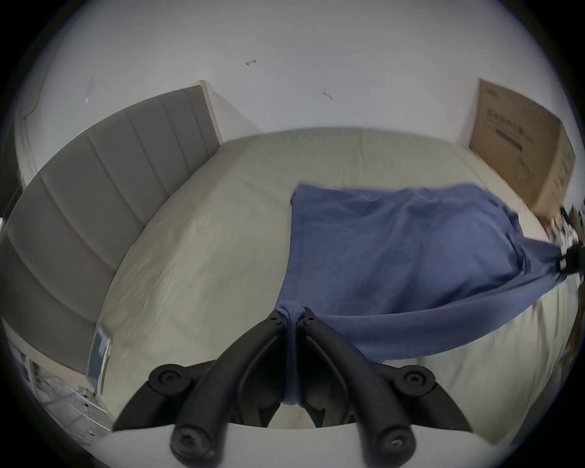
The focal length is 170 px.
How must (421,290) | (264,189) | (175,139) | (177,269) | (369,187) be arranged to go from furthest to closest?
(175,139) → (264,189) → (369,187) → (177,269) → (421,290)

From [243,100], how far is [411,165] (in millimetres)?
795

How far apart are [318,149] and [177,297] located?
21.90 inches

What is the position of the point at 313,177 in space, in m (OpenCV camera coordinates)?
(0.051, -0.139, 0.402)

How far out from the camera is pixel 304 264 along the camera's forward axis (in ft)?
0.78

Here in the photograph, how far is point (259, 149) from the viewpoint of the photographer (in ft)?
1.97

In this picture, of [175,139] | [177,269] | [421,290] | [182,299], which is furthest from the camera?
[175,139]

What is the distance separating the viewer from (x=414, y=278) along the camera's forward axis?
0.615 ft

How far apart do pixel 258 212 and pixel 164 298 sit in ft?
0.79

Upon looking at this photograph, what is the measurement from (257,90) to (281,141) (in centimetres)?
33.1

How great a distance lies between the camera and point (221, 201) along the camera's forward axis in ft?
1.27

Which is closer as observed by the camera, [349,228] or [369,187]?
[349,228]

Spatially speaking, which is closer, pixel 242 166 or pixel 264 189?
pixel 264 189

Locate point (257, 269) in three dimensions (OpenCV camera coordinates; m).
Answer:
(-0.053, 0.052, 0.249)

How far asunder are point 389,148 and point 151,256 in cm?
77.5

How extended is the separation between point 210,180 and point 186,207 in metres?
0.13

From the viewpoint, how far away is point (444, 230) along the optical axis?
0.23 m

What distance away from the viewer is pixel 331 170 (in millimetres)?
415

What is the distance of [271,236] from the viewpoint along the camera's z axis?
289mm

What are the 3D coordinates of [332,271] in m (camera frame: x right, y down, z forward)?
(0.051, 0.047, 0.219)

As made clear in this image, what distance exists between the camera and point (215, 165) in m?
0.57

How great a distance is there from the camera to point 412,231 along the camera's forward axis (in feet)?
0.78

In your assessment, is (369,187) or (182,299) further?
(369,187)
